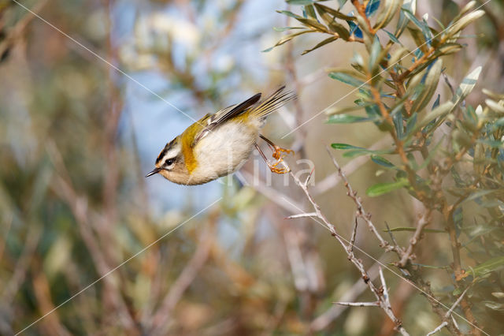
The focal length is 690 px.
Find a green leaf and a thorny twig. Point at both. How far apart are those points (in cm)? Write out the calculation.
Green leaf: pixel (415, 229), depth: about 41.6 cm
Thorny twig: pixel (363, 211), depth: about 40.6 cm
Difference across the image: about 3.5 cm
Depth difference = 41.6 - 40.6 = 1.0 cm
Total distance = sqrt(difference across the image^2 + depth difference^2) = sqrt(3.5^2 + 1.0^2) = 3.6 cm
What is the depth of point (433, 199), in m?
0.394
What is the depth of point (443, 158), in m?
0.399
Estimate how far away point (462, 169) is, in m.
0.434
